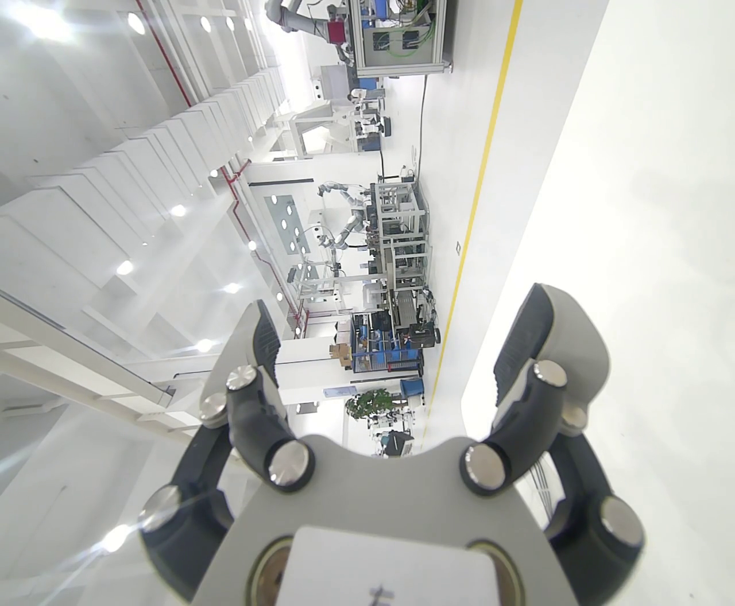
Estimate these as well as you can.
Which one is more in the foreground, point (466,183) or point (108,509)?
Point (466,183).

How far is point (405,416) from where the picture was taken in feet?
20.5 ft.

Point (118,546) is how far from the camera in feet?
11.4 ft.

depth from camera for point (430,111)
Report lengths in feet.
11.0 ft.

What's the distance to point (553,336) from the camera position in feet?
0.3 ft.

For this image, determine the depth of point (108,373). Report lengths in feet.
11.5 ft.

